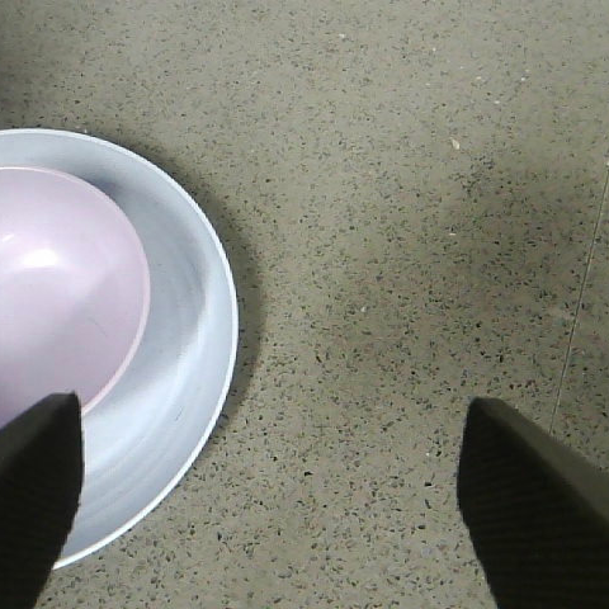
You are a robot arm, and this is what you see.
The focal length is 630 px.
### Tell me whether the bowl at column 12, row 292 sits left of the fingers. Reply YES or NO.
YES

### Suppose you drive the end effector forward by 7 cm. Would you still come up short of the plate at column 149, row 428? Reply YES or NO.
YES

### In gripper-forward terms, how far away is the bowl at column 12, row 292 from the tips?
Only counting the approach direction, the bowl at column 12, row 292 is forward of the fingertip plane by 208 mm.

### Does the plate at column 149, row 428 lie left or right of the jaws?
The lateral correction needed for the plate at column 149, row 428 is to the left.

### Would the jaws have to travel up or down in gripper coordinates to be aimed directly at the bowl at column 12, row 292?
For pointing at the bowl at column 12, row 292, the required vertical shift in the gripper frame is down.

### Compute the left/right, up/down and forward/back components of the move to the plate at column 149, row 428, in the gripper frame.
Measured from the fingertips in gripper coordinates, the plate at column 149, row 428 lies 62 mm left, 108 mm down and 165 mm forward.

